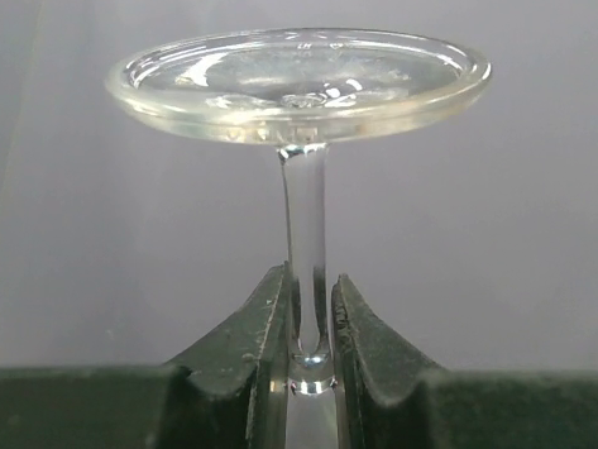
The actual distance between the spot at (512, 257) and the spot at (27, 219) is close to 779 mm.
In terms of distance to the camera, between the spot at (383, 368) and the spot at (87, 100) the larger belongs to the spot at (87, 100).
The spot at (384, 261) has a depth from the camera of 757 mm.
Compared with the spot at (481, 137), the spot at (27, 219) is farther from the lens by 142 mm.
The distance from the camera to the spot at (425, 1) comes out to 647 mm.
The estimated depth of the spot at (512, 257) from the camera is 733 mm.
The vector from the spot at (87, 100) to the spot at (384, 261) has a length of 510 mm.
